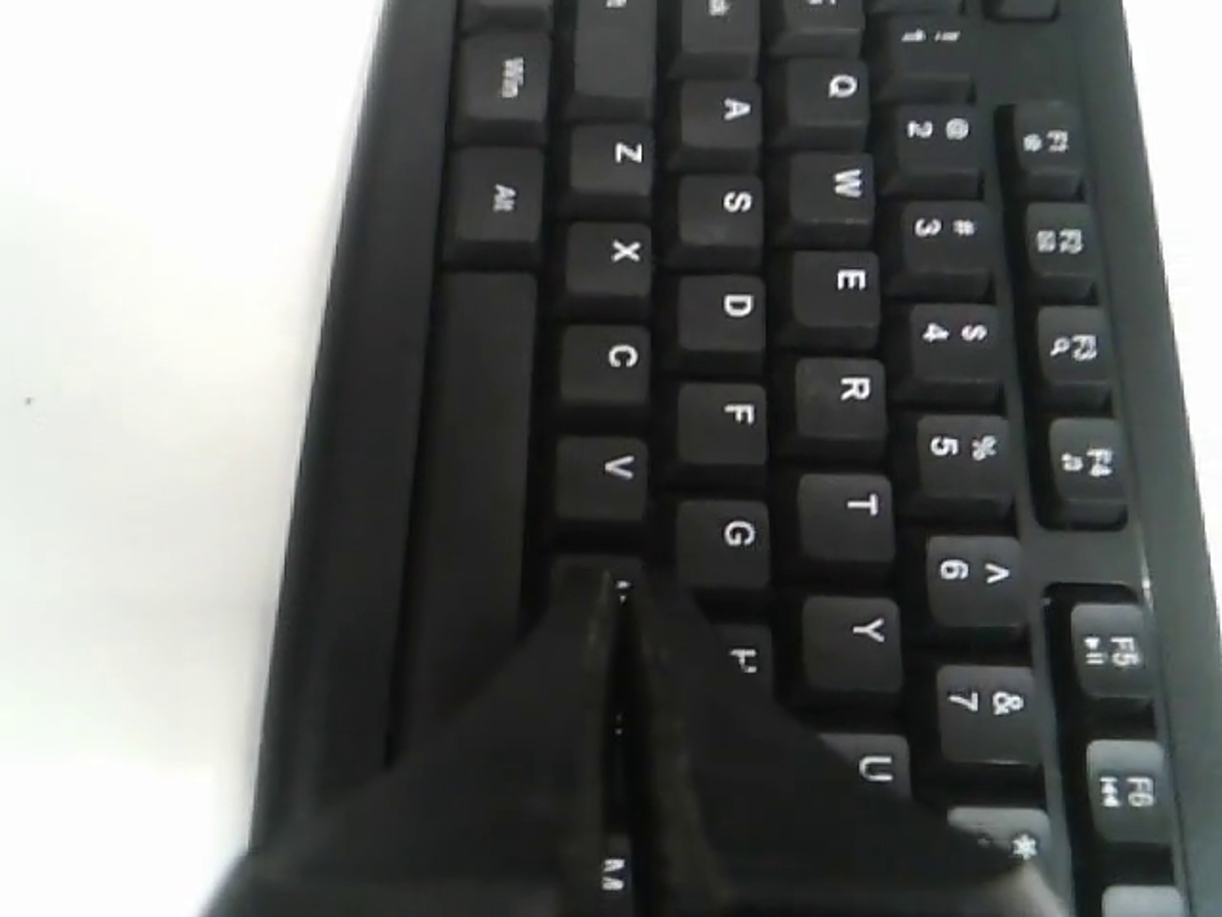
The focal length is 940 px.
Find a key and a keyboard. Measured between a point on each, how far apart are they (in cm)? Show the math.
Key: at (493, 211), depth: about 16.1 cm
Keyboard: at (757, 297), depth: about 15.6 cm
Gap in the image plane: about 4.7 cm
Depth gap = 16.1 - 15.6 = 0.5 cm
Total distance = sqrt(gap in the image plane^2 + depth gap^2) = sqrt(4.7^2 + 0.5^2) = 4.7 cm
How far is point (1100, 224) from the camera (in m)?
0.161
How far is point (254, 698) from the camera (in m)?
0.155
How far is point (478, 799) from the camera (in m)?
0.064
